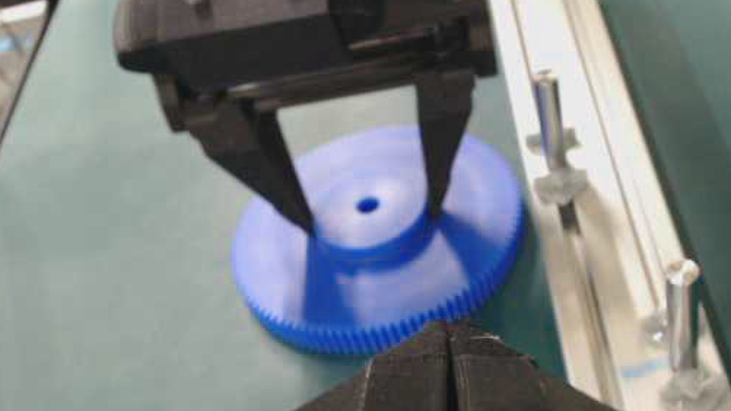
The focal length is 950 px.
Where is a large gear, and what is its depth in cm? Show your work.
Pixel: (383, 267)
Opposite edges: (243, 294), (517, 178)
Apparent size = √((517 - 243)² + (294 - 178)²) = 298 px
Actual size ≈ 14.3 cm
Distance = focal length × actual size / apparent size = 950 × 14.3 / 298 = 45.6 cm
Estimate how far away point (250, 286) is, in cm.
45.2
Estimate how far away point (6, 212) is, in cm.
56.1
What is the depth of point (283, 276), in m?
0.45
